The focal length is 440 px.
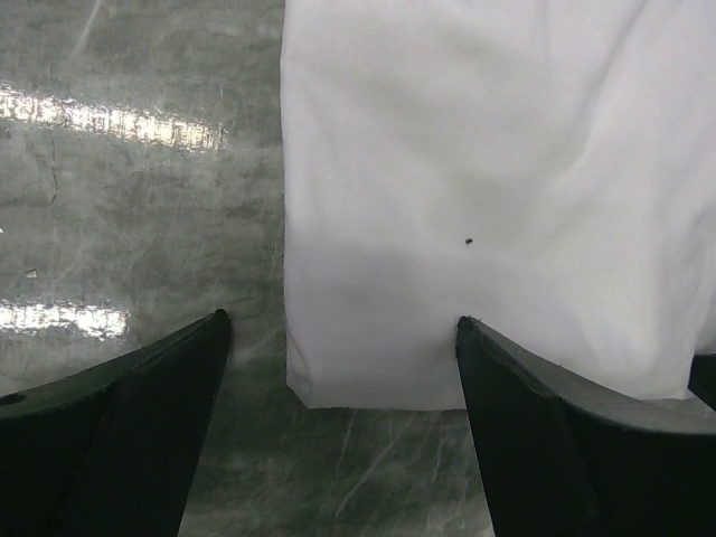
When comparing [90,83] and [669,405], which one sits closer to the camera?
[90,83]

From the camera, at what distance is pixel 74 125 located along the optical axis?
134 mm

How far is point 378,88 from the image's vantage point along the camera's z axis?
148 millimetres

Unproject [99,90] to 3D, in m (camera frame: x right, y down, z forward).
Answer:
(-0.080, -0.057, 0.135)

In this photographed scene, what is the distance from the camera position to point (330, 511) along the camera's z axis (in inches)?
6.80

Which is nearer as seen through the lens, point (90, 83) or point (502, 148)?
point (90, 83)

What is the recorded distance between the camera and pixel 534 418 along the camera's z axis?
83mm

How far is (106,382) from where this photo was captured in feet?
0.28

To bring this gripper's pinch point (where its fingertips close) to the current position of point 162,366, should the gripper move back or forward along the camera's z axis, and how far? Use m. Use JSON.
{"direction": "back", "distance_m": 0.047}

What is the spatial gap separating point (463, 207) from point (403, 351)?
0.06 metres

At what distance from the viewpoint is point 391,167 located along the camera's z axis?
0.15 meters

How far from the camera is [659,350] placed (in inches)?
6.84

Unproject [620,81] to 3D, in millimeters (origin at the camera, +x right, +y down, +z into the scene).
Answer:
(102, -74, 167)

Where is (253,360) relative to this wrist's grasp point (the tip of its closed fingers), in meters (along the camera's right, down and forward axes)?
(-0.031, 0.015, 0.008)

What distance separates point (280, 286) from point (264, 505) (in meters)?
0.08

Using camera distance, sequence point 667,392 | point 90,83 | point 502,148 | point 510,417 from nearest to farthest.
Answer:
point 510,417, point 90,83, point 502,148, point 667,392

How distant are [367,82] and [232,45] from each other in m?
0.05

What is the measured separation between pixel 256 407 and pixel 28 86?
126mm

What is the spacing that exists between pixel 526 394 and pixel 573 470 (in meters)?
0.02

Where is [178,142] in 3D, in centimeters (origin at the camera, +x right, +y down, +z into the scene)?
(-5.8, -4.2, 14.3)

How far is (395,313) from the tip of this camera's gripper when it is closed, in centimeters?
2.0

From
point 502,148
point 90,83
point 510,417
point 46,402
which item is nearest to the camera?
point 46,402

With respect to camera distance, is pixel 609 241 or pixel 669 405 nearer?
pixel 609 241

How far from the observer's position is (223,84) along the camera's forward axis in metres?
0.14

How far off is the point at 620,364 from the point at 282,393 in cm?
13.1

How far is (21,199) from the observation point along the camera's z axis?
0.13 metres

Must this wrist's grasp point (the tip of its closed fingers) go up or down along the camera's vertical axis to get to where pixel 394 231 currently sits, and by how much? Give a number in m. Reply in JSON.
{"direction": "up", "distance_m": 0.032}
